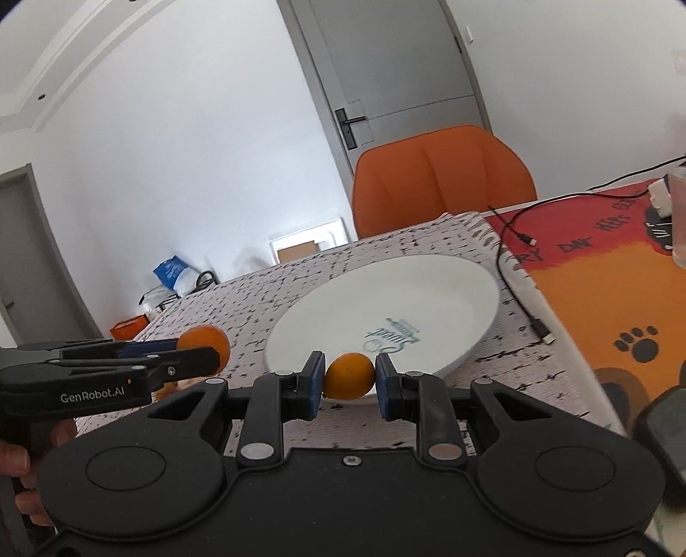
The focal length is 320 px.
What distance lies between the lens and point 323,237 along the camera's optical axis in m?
1.827

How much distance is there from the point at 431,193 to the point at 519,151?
0.818 metres

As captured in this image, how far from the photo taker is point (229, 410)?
82 mm

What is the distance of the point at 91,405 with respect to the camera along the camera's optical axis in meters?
0.098

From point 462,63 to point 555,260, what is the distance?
1.596 m

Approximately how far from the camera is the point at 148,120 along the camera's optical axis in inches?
62.05

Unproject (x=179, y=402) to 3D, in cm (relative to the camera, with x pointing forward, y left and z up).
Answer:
(7.4, 4.7, -3.3)

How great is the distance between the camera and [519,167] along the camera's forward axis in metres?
0.689

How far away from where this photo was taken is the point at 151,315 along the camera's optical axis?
195.5cm

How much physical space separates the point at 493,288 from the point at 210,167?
1.903 metres

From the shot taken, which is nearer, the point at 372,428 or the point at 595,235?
the point at 372,428

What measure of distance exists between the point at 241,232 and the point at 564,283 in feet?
6.143

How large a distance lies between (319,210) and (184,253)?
997 mm

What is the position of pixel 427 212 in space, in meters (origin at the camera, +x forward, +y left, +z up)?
(0.787, -0.190, 0.180)

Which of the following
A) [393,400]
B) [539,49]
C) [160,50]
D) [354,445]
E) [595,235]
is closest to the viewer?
[393,400]

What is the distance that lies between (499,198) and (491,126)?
40.95 inches

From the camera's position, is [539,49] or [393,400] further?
[539,49]

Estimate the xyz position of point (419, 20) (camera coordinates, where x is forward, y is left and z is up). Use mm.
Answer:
(1268, -360, 1415)

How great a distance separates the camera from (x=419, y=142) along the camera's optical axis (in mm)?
800

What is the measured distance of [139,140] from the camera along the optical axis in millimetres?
1633

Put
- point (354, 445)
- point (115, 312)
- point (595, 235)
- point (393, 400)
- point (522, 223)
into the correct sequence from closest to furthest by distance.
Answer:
point (393, 400) < point (354, 445) < point (595, 235) < point (522, 223) < point (115, 312)

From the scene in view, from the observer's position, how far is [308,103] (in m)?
1.529
